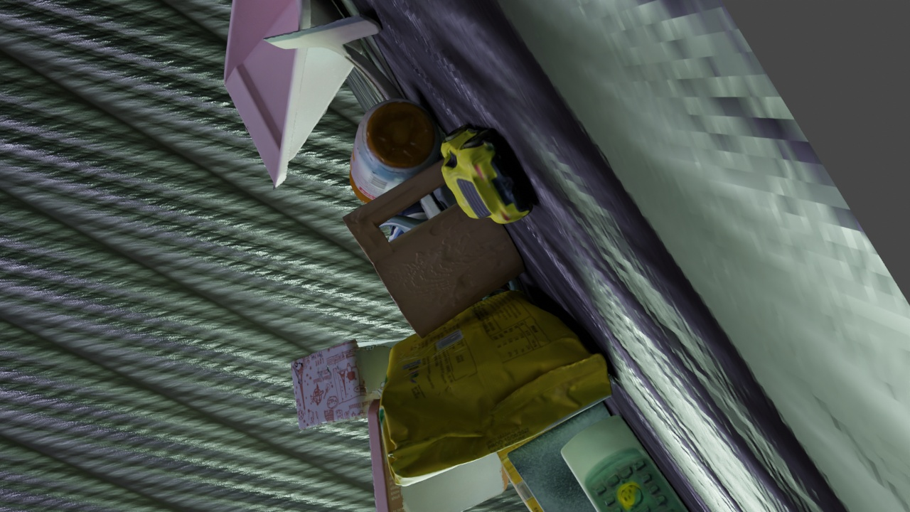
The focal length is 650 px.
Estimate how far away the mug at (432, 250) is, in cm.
53.3
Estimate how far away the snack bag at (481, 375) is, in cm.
51.8
